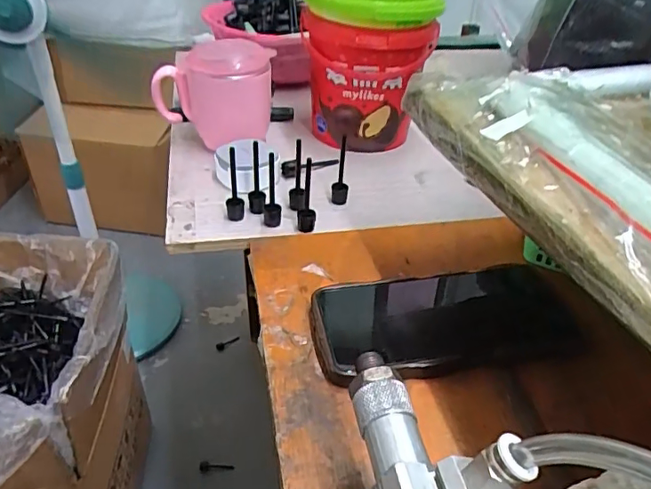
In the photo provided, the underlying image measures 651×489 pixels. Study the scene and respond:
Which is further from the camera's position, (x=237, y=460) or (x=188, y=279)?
(x=188, y=279)

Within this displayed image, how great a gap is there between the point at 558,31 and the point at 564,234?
0.275 meters

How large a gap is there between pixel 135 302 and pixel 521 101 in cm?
120.5

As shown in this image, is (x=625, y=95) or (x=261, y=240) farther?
(x=261, y=240)

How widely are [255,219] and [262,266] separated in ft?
0.215

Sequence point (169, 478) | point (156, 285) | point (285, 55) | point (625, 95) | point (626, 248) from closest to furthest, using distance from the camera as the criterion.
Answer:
1. point (626, 248)
2. point (625, 95)
3. point (285, 55)
4. point (169, 478)
5. point (156, 285)

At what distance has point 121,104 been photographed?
1.576 meters

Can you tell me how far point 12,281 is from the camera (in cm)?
87.1

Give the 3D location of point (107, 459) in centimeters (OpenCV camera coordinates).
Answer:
(-32.1, 31.6, 78.2)

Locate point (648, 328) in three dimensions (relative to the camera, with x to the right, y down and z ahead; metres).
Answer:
(0.104, 0.027, 0.168)

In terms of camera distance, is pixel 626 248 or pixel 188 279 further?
pixel 188 279

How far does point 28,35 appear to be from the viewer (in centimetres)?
85.1

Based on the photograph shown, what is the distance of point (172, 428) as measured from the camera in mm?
1144

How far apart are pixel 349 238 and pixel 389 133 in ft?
0.541

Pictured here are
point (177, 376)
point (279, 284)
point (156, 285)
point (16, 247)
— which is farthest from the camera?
point (156, 285)

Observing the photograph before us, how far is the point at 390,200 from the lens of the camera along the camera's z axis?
48.7cm

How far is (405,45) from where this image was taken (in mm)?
480

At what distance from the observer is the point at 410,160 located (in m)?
0.541

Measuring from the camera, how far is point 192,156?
0.530m

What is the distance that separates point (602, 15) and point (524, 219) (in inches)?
9.61

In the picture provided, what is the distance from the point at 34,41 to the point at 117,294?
1.460 feet

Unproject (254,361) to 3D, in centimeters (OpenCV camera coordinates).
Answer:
(-16.4, 27.1, 122.7)

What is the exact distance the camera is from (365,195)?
0.486 metres
